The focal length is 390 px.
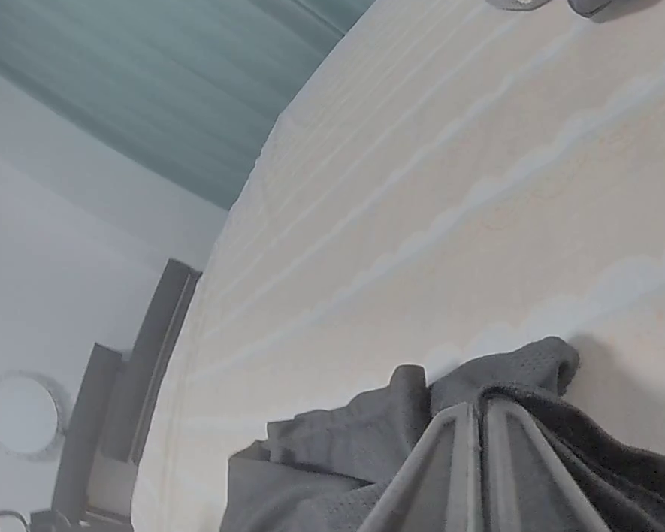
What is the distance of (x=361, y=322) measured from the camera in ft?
0.798

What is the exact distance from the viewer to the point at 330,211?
1.275ft

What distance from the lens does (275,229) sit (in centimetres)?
58.5

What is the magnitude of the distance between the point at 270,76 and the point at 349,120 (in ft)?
4.846

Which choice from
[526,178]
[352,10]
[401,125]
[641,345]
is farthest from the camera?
[352,10]

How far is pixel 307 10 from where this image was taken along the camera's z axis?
1.420 meters

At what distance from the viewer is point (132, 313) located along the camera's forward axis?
8.178 feet

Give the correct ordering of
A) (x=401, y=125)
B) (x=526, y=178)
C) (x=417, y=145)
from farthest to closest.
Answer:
(x=401, y=125)
(x=417, y=145)
(x=526, y=178)

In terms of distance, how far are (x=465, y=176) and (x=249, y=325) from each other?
1.175 feet

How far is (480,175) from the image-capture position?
18.9 cm

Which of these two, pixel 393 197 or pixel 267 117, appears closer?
pixel 393 197

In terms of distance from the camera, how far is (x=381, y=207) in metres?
0.285

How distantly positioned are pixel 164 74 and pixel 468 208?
7.107 ft

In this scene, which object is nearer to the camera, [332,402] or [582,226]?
[582,226]

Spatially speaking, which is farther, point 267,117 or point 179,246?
point 179,246

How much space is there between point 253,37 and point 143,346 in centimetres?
183.4

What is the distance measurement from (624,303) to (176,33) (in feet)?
6.846

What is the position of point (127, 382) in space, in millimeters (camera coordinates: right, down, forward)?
(-1210, 676, 2266)

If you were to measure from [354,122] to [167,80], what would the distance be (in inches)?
73.47

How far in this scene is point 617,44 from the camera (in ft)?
0.420

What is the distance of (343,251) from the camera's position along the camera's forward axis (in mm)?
315

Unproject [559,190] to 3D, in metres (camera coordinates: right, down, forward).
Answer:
(0.089, -0.029, 0.135)

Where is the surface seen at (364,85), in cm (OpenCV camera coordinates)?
(3.5, -25.8, 53.1)
